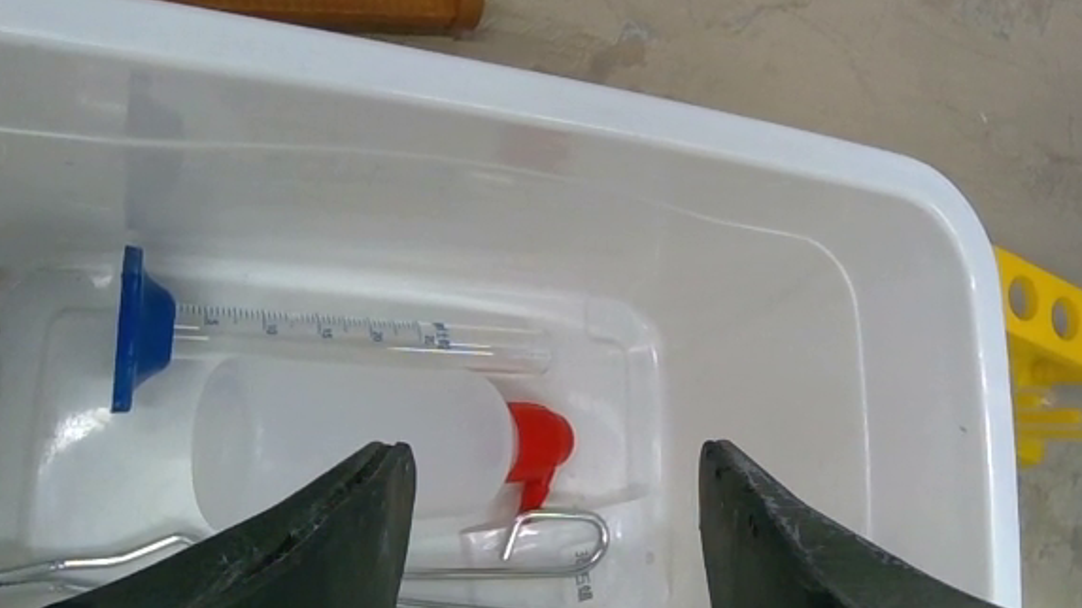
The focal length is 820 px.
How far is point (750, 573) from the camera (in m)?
0.101
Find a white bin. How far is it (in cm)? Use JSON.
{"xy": [31, 123], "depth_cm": 18.6}
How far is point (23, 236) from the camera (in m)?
0.272
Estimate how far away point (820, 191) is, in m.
0.243
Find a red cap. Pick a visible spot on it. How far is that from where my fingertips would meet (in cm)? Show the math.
Where the fingertips would meet: pixel (554, 453), depth ≈ 14.8 cm
Red cap: pixel (541, 425), depth ≈ 34.6 cm
Ahead = object depth - fingertip depth = 34.6 - 14.8 = 19.8 cm
Right of the fingertips ≈ -1.5 cm
Down from the fingertips ≈ 2.0 cm
Straight-line distance = sqrt(ahead^2 + right^2 + down^2) = sqrt(19.8^2 + (-1.5)^2 + 2.0^2) = 20.0 cm
